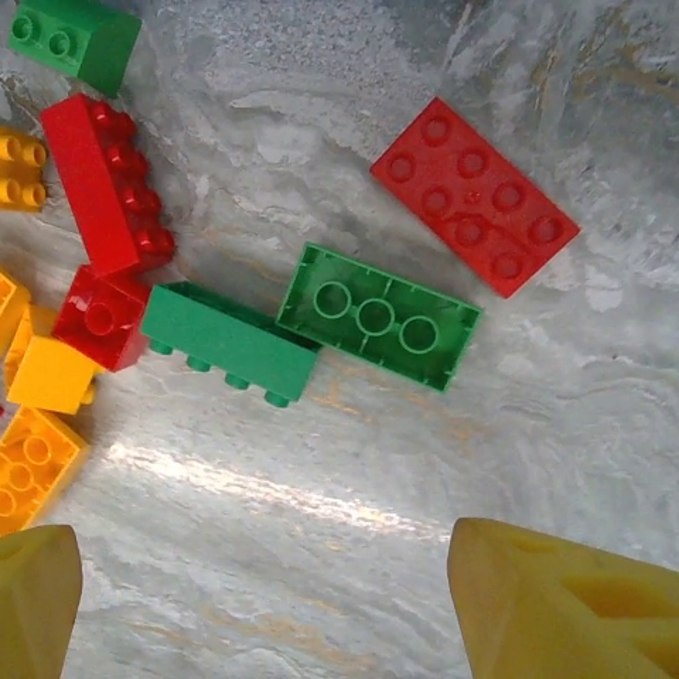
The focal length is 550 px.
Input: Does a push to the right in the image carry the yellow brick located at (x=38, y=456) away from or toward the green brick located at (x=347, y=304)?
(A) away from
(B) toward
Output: B
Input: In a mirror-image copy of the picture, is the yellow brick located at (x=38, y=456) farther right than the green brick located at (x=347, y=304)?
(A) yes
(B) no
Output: A
